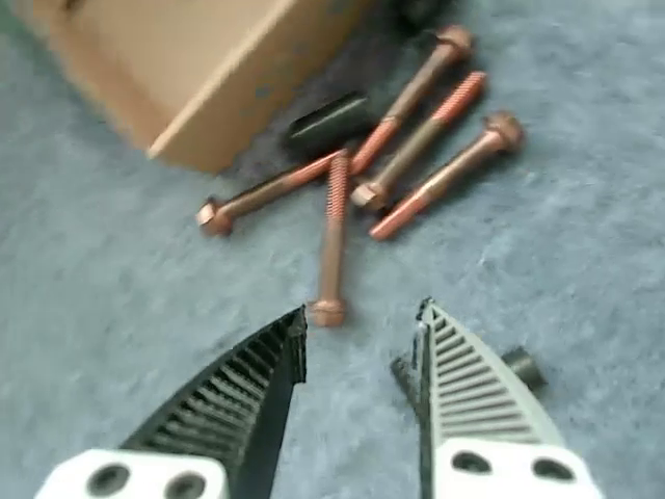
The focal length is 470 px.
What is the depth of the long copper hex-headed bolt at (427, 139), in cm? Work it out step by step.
Physical size ≈ 7.6 cm
Edges: (361, 206), (486, 81)
Size in the image = √((486 − 361)² + (206 − 81)²) = 177 px
Depth = focal length × physical size ÷ size in the image = 470 × 7.6 ÷ 177 = 20.2 cm
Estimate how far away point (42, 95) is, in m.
0.267
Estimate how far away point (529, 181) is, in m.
0.199
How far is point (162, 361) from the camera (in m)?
0.244
